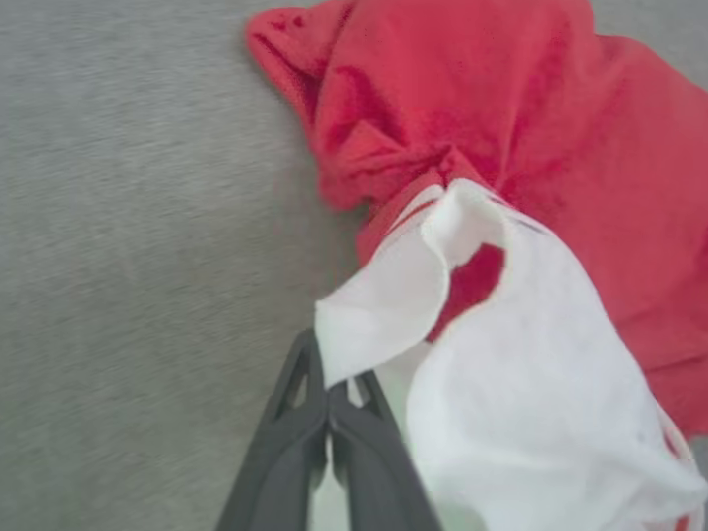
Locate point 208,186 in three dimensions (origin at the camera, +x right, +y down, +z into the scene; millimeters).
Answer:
(-62, -34, 208)

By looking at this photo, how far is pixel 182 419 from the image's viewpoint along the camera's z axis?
18.9 centimetres

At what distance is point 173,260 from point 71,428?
0.241ft

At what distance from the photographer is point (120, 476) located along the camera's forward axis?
18.1 centimetres

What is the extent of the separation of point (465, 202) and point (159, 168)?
0.445 feet

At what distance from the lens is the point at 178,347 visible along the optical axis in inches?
7.58

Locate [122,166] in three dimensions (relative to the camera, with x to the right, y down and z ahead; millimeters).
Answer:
(-97, -42, 202)

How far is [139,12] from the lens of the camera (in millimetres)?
221

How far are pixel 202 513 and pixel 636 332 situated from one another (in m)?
0.196

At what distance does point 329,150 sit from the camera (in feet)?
0.674

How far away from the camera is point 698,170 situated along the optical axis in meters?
0.220

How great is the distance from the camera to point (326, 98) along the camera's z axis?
202 millimetres

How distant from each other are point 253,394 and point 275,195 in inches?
3.31

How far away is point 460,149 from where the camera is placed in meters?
0.197

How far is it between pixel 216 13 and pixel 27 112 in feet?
0.314

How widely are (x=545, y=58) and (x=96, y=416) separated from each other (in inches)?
8.77

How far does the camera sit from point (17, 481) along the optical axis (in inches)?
6.79

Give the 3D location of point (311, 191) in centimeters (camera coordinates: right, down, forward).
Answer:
(-1.9, -3.3, 21.6)
